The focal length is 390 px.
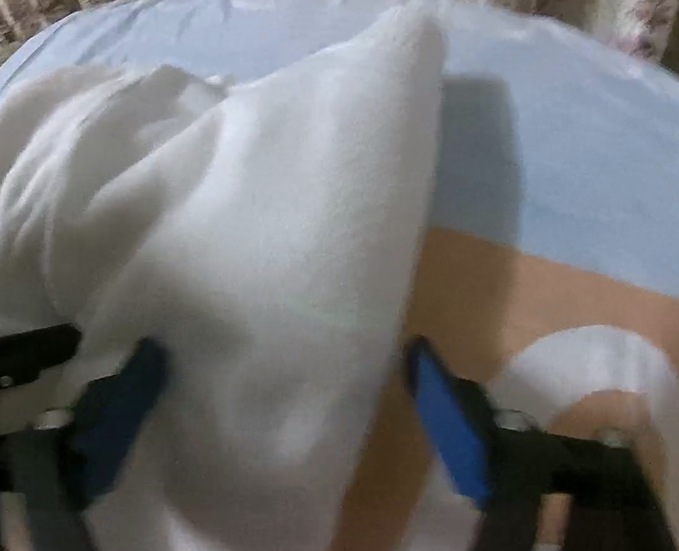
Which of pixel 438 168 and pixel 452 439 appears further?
pixel 438 168

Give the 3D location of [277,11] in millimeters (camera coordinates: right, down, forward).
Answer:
(-44, -217, 264)

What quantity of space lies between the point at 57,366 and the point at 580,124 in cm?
29.2

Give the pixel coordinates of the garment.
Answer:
[229, 250]

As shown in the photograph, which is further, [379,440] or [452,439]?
[379,440]

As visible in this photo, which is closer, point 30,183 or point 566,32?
point 30,183

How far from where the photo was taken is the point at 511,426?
77 millimetres

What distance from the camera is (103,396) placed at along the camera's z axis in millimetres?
74

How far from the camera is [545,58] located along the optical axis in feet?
0.72

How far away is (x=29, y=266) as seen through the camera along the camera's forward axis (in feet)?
0.40

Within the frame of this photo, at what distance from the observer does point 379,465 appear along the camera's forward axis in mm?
124

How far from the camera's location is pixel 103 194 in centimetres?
12.1

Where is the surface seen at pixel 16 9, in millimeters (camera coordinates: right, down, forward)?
(-732, -620, 500)

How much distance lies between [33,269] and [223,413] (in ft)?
0.33

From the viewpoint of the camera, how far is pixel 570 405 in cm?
12.7

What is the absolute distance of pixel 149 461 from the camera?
4.12 inches

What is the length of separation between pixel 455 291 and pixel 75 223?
0.492ft

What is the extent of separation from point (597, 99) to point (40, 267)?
0.33 meters
